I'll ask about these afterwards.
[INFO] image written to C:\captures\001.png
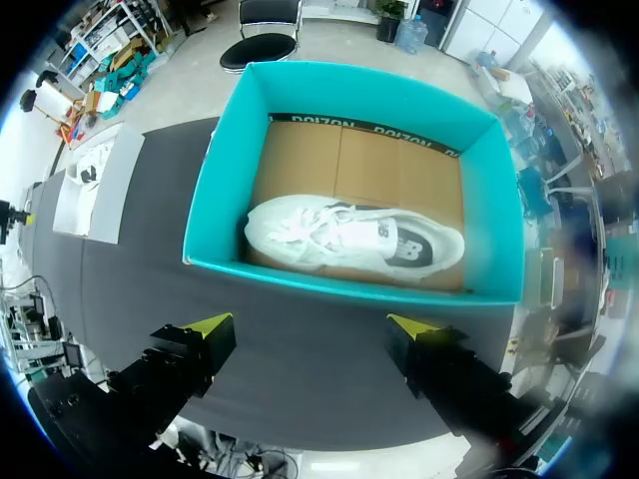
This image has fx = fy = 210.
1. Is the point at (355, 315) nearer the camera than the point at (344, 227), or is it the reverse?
the point at (344, 227)
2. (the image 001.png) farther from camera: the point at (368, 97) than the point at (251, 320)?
no
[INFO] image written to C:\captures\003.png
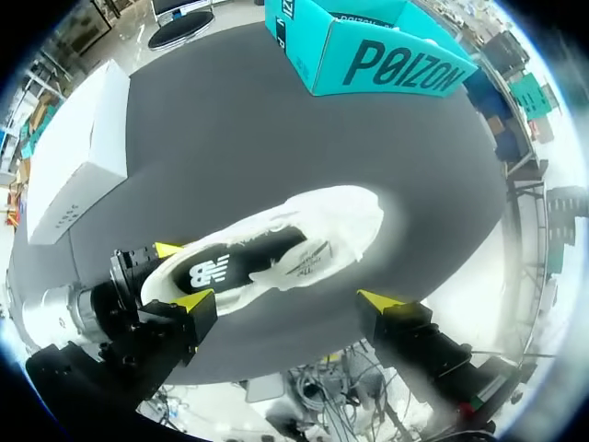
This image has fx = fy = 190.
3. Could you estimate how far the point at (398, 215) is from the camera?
0.273 m
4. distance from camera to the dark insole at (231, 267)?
0.217 m
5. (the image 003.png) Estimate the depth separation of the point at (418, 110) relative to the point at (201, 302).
0.199 m
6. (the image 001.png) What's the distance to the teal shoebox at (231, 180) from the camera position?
0.257 m
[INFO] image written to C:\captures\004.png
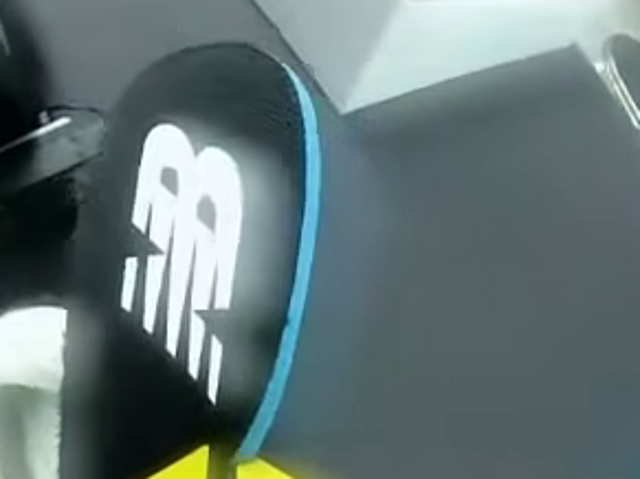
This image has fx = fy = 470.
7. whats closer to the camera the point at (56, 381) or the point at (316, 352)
the point at (56, 381)
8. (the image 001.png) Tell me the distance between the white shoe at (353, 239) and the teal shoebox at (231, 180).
0.175 m
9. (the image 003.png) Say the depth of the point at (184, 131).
0.256 m
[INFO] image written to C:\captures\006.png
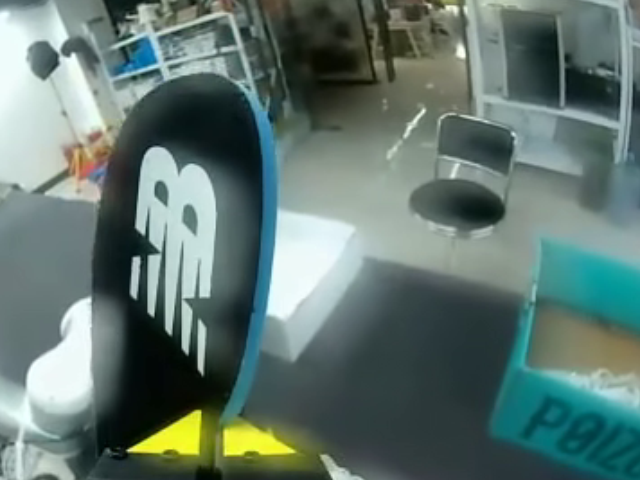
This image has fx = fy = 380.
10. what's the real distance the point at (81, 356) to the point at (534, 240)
2.245 m
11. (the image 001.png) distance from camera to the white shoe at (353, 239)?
0.230 m
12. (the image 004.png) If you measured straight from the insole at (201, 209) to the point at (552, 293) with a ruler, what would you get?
0.258 m
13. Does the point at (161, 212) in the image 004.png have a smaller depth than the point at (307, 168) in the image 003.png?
yes
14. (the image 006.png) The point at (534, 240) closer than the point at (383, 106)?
yes
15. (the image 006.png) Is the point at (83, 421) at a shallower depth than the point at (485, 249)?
yes
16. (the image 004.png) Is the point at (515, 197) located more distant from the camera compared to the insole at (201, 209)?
yes
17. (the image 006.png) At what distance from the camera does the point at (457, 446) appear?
0.462 m
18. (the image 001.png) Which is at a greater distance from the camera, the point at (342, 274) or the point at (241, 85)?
the point at (342, 274)
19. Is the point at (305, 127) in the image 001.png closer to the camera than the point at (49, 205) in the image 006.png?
yes
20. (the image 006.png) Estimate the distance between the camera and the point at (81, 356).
0.429 m
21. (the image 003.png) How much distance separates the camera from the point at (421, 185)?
0.279 m
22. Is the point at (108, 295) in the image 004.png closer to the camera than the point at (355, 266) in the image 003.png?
yes
